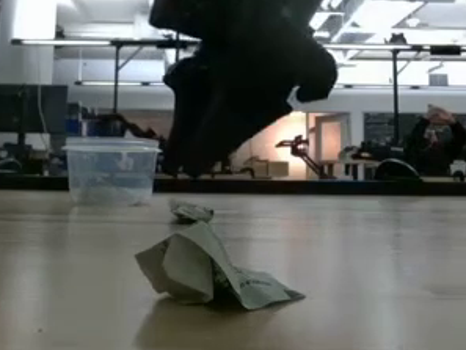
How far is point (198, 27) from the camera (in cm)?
37.9
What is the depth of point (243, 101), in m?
0.349
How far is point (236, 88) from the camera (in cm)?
34.5
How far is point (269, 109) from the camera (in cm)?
34.5
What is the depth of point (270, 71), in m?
0.331
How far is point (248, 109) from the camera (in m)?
0.349
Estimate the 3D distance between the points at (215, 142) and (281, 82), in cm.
5.9
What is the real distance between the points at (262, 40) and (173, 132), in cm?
13.1
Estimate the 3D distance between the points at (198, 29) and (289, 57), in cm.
10.2
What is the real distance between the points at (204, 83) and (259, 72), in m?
0.094
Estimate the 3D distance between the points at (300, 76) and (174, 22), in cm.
11.9
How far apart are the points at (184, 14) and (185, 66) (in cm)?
8.9
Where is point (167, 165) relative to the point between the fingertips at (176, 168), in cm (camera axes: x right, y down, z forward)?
-0.8, 0.0, 2.4
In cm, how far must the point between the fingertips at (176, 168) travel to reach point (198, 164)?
3.2
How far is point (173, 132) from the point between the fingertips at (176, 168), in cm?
3.9
